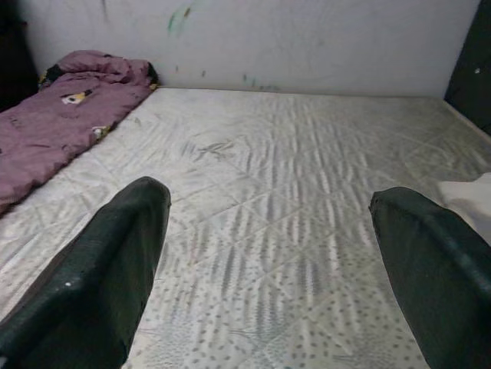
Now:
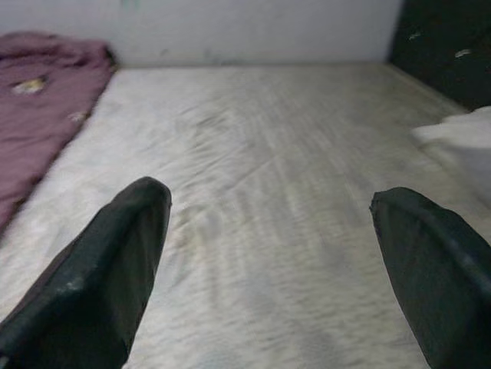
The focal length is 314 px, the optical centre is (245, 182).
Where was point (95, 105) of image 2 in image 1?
[123, 120]
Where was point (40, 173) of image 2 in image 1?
[42, 179]
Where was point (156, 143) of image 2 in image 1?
[157, 163]
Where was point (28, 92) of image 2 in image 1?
[72, 104]
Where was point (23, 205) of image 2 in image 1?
[14, 207]
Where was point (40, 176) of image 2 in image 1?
[42, 182]
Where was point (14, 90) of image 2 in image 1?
[63, 101]
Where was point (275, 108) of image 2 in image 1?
[293, 140]
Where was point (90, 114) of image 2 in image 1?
[114, 128]
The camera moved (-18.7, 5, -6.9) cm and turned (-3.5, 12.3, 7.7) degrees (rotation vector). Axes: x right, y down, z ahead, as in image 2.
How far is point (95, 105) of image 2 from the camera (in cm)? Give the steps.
Match in image 1: (123, 120)
Lens distortion: small
Without the rotation = (123, 120) rotated by (3.5, -12.3, -7.7) degrees = (25, 115)
Parallax in x = 25 - 95 = -70 px
Pixels from centre = 25 - 245 = -220 px
Depth = (focal length · move right - pixels from centre · move ahead) / parallax = (314 · (-18.7) - (-220) · (-6.9)) / (-70) = (-5871.8 - 1518) / (-70) = -7389.8 / (-70) = 105.6 cm
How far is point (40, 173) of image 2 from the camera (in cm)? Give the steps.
Match in image 1: (42, 179)
Lens distortion: small
Without the rotation = (42, 179) rotated by (3.5, -12.3, -7.7) degrees = (-70, 195)
Parallax in x = -70 - 40 = -110 px
Pixels from centre = -70 - 245 = -315 px
Depth = (focal length · move right - pixels from centre · move ahead) / parallax = (314 · (-18.7) - (-315) · (-6.9)) / (-110) = (-5871.8 - 2173.5) / (-110) = -8045.3 / (-110) = 73.1 cm
